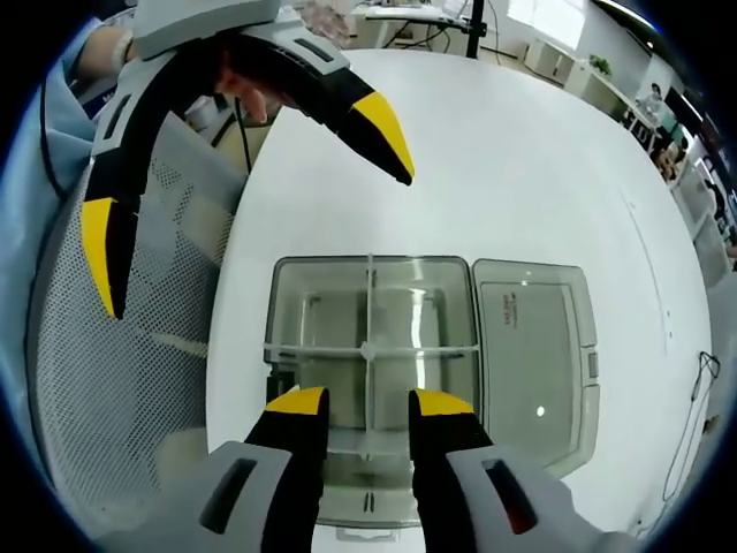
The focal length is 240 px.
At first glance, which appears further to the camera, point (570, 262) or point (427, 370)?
point (570, 262)

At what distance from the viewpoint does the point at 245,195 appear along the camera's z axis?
222 millimetres

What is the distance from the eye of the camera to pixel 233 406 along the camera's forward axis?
150 mm

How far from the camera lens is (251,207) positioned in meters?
0.215

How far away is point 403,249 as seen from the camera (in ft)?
0.623

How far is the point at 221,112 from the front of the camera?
53.73 inches

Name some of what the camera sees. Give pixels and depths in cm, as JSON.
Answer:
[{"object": "thin divider", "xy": [369, 312], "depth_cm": 16.8}]

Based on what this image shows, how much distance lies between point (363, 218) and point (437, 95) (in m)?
0.274

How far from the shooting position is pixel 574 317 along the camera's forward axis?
0.137 m

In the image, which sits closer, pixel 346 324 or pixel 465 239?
pixel 346 324

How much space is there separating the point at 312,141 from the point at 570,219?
0.312 meters

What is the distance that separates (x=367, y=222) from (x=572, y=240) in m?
0.217

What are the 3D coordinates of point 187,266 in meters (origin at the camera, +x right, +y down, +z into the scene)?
(-0.177, -0.015, 0.189)

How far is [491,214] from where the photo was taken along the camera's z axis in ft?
0.658

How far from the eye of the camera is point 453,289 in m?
0.148

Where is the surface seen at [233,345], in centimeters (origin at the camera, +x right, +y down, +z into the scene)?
(-10.8, 5.0, 16.7)

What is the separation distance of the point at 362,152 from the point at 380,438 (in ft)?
0.569

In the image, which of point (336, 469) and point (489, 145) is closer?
point (336, 469)
